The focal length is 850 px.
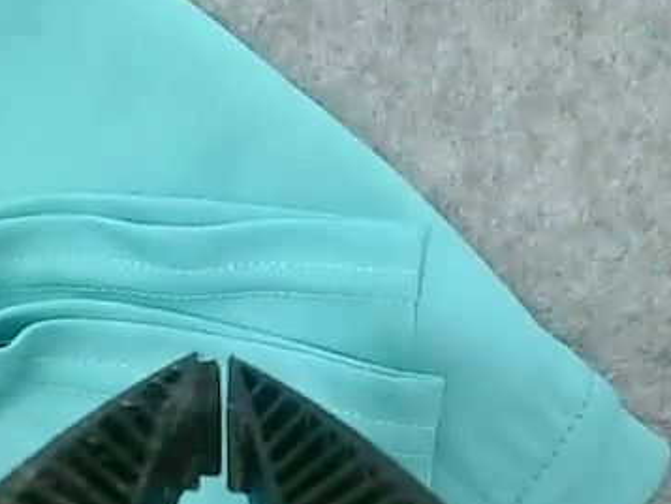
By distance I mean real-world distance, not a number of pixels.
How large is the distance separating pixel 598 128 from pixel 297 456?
0.132m

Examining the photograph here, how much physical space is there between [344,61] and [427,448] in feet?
0.287

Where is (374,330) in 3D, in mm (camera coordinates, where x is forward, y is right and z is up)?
(180, 8, -16)

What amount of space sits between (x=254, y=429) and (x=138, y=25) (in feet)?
0.353

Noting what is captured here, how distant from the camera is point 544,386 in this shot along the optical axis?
0.594 ft

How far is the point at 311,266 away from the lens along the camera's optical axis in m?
0.179

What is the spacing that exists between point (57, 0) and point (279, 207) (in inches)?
2.59

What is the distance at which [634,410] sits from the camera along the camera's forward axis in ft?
0.696

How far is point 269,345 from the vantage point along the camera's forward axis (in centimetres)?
18.0

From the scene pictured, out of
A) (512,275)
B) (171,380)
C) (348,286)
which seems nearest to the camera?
(171,380)

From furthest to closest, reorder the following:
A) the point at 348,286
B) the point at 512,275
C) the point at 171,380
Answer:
the point at 512,275 > the point at 348,286 > the point at 171,380

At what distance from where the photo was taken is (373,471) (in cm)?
10.4

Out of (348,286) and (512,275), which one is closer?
(348,286)

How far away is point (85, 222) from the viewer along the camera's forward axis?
0.176 meters

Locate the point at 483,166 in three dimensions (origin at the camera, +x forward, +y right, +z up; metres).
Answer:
(0.202, 0.034, 0.020)

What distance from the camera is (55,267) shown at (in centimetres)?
17.5

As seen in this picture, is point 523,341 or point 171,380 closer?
point 171,380

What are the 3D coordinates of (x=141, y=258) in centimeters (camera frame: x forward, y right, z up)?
(17.7, -4.1, -0.1)

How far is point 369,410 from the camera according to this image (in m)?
0.180

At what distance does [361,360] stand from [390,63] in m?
0.068

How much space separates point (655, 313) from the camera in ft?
0.694

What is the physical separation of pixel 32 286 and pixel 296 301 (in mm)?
55

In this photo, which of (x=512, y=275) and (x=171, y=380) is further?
(x=512, y=275)
